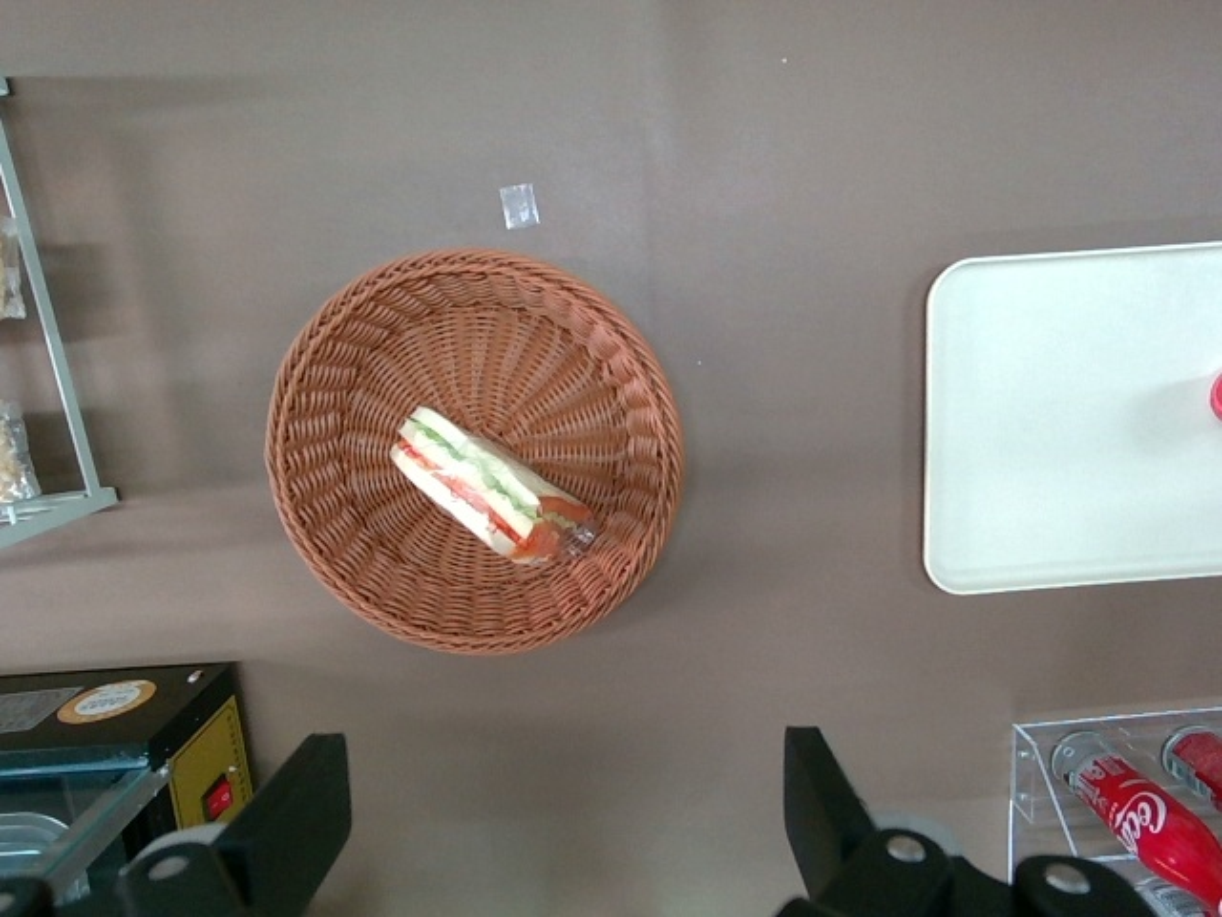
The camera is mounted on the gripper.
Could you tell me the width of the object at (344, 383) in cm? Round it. It measures about 29 cm.
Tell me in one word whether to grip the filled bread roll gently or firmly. Gently
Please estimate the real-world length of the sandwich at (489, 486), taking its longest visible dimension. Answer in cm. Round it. Approximately 16 cm.
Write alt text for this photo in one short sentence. A sandwich lies in a round brown wicker basket on a table, with a pale tray to the right and red drinks in a clear rack.
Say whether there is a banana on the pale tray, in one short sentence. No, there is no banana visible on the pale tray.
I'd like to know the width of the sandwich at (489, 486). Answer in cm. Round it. Somewhere near 5 cm.
